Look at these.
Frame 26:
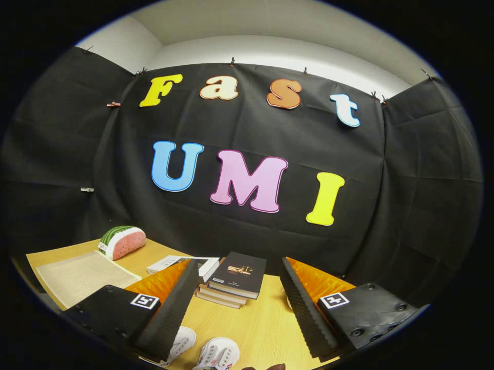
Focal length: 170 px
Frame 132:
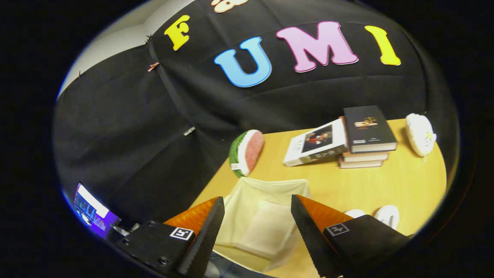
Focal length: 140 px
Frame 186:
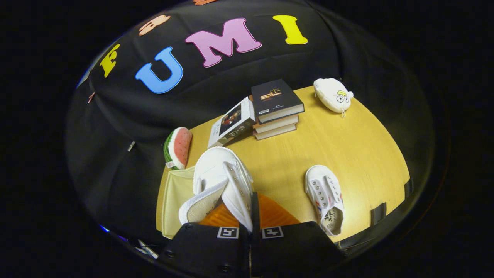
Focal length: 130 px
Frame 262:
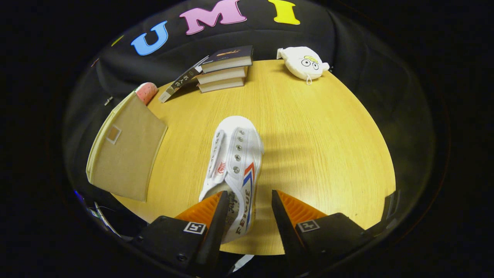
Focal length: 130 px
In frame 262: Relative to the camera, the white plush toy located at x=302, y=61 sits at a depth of 0.300 m.
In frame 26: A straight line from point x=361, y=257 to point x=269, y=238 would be 0.616 m long.
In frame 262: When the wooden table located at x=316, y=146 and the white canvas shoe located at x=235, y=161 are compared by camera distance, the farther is the wooden table.
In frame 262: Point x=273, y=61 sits 0.506 m from the camera.
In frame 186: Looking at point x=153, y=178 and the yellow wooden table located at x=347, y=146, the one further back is point x=153, y=178.
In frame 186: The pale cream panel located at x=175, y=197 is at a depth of 0.305 m.
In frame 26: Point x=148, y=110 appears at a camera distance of 0.868 m.
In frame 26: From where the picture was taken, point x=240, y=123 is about 0.830 m away.
